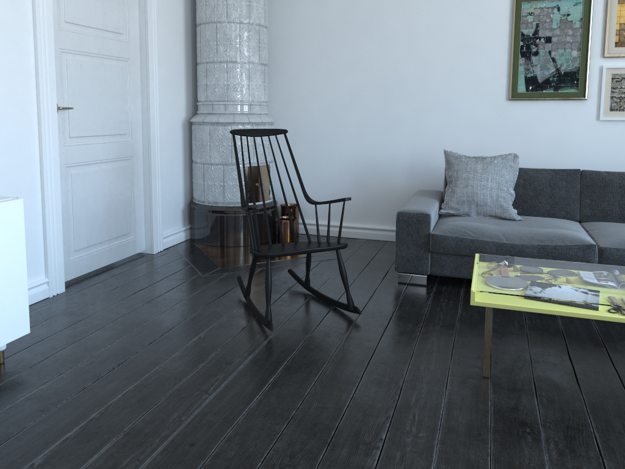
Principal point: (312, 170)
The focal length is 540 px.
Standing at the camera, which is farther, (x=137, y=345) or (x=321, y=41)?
(x=321, y=41)

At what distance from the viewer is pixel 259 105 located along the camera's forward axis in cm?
450

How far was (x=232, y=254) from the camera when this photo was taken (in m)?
4.18

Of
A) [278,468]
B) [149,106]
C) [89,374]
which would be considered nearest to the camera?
[278,468]

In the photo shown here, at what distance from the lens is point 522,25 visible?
4.18 m

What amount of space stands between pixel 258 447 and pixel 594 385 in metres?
1.42

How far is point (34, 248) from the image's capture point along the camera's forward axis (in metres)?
3.12

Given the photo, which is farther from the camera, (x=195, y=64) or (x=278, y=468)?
(x=195, y=64)

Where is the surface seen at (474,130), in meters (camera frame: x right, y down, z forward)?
(1.32, -0.33, 4.37)

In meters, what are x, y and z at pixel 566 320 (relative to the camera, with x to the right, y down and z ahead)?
(1.38, 0.81, 2.92)

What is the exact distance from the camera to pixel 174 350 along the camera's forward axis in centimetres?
252

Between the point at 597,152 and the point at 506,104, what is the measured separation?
0.76 meters

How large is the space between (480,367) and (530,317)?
0.74 meters

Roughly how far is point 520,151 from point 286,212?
2.01 m

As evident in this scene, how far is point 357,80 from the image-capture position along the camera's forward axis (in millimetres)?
4635

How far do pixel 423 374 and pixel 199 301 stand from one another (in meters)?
1.42

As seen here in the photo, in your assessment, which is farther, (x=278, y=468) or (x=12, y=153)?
(x=12, y=153)

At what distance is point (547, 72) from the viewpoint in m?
4.16

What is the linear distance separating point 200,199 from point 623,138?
3344 millimetres

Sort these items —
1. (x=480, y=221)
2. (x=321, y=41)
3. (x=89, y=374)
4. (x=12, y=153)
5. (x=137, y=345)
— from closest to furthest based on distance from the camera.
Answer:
1. (x=89, y=374)
2. (x=137, y=345)
3. (x=12, y=153)
4. (x=480, y=221)
5. (x=321, y=41)

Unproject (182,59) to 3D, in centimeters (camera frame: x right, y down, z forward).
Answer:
(-109, -93, 452)

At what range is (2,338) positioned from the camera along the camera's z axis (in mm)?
2278

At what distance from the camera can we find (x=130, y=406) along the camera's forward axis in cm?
204
